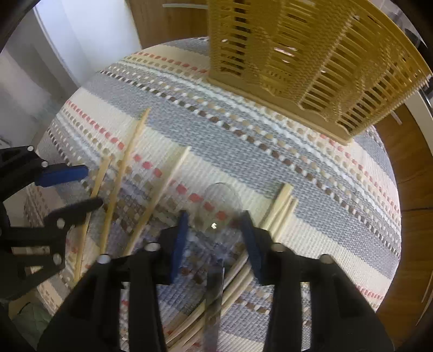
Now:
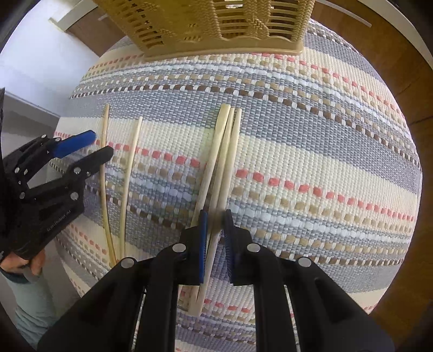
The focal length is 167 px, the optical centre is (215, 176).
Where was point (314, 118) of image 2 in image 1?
[341, 210]
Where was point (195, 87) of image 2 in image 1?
[256, 142]
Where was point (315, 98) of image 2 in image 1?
[347, 192]
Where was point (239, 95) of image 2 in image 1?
[294, 170]
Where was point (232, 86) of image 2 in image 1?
[290, 158]
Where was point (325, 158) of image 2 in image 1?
[338, 246]
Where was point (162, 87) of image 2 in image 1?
[221, 124]
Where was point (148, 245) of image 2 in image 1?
hidden
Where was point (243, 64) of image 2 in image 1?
[303, 137]
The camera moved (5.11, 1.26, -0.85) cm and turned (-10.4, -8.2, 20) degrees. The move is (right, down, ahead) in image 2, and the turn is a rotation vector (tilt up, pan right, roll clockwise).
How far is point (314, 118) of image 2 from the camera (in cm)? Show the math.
In image 1: (341, 210)
Lens distortion: too large to triangulate
Estimated depth: about 10.4 cm
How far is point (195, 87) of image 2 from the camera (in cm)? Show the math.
In image 1: (256, 142)
Lens distortion: too large to triangulate
Estimated depth: about 12.3 cm
